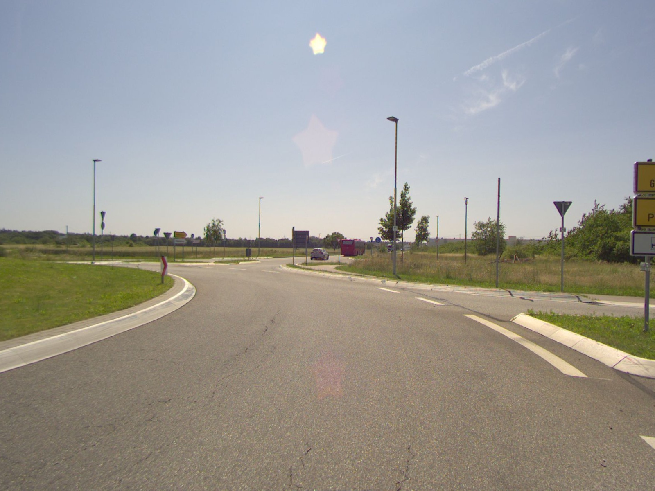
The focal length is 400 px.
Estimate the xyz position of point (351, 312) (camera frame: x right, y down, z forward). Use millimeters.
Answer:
(524, 1367, 8565)

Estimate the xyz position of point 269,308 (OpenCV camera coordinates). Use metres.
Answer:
(-1.27, 1.33, 8.90)

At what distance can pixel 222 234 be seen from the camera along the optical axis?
53558 millimetres

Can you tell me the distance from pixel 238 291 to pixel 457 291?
280 inches

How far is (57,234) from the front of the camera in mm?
43428

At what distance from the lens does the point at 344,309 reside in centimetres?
892

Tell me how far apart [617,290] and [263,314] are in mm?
15041

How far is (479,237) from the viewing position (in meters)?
76.9

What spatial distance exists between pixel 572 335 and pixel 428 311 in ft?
10.6

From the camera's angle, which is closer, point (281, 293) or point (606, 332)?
point (606, 332)

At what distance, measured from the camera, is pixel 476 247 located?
251 feet

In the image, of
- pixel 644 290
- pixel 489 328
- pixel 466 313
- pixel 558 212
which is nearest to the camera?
pixel 489 328

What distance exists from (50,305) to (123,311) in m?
1.20

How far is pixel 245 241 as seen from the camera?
3955 centimetres

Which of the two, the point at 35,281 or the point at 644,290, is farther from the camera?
the point at 644,290

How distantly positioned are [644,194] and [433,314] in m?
4.27

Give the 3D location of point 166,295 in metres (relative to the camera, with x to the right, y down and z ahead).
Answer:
(-3.57, 1.07, 9.04)

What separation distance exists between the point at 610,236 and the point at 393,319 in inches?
1982

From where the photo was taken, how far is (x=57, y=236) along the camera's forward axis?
143ft

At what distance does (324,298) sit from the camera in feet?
34.4

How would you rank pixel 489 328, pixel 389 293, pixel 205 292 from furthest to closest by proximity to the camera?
pixel 389 293
pixel 205 292
pixel 489 328

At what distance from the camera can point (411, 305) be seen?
9.88 m

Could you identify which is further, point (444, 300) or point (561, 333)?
point (444, 300)
